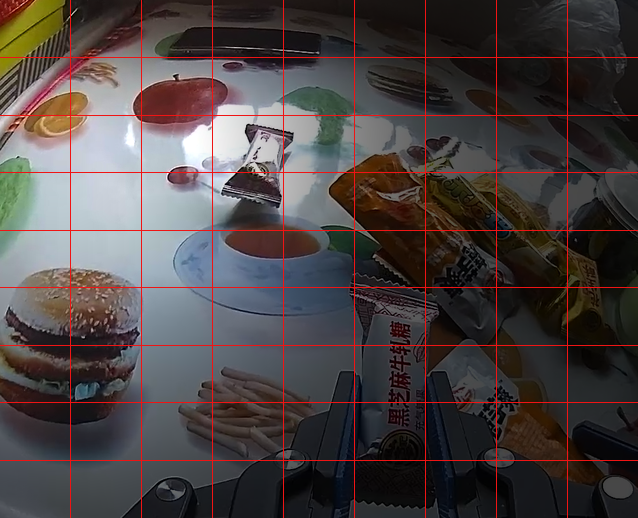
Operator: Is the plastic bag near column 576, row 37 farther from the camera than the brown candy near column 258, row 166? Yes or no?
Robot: Yes
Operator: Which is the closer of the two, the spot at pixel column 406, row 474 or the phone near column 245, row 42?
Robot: The spot at pixel column 406, row 474
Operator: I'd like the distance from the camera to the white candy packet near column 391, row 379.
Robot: 11.1 centimetres
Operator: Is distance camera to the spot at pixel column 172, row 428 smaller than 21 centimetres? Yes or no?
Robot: Yes
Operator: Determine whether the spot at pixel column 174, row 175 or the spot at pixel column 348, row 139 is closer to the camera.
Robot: The spot at pixel column 174, row 175
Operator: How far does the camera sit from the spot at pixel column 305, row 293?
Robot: 19.9 centimetres
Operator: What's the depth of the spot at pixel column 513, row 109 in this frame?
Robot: 39.1 centimetres
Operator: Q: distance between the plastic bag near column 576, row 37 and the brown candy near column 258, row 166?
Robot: 48.2 centimetres
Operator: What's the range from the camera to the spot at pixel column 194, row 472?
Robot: 14.0 centimetres
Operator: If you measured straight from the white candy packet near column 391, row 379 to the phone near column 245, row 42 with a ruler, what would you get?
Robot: 38.5 centimetres
